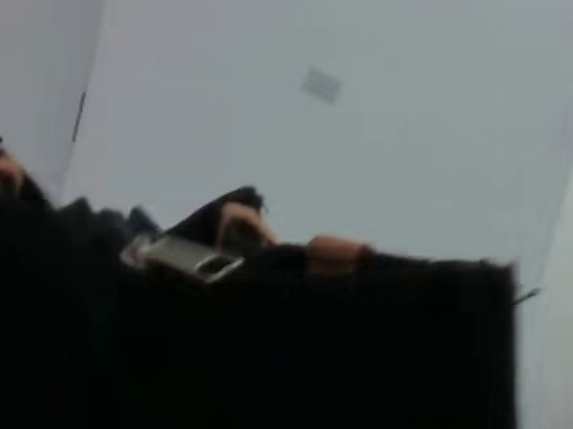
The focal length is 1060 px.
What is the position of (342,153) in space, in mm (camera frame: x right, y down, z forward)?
(45, -49, 855)

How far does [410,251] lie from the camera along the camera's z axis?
844 millimetres

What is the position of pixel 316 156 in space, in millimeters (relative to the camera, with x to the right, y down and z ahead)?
(24, -47, 860)

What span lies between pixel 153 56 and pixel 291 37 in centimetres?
11.9

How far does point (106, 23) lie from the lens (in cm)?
90.4

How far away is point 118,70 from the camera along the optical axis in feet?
2.95

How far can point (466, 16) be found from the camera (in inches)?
32.90

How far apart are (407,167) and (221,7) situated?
0.20 m

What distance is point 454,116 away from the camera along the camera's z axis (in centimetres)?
83.7

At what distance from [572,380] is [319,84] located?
1.24 meters

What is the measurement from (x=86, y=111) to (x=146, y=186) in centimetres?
8.4

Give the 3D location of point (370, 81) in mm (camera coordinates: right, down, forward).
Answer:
(67, -106, 851)

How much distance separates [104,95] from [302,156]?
18.0 cm

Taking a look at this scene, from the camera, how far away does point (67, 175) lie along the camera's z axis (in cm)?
91.5

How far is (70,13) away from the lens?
0.88 m

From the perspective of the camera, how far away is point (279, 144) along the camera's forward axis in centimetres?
86.7

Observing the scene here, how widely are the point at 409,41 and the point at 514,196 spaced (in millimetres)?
147

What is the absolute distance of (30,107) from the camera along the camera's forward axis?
85.8 centimetres
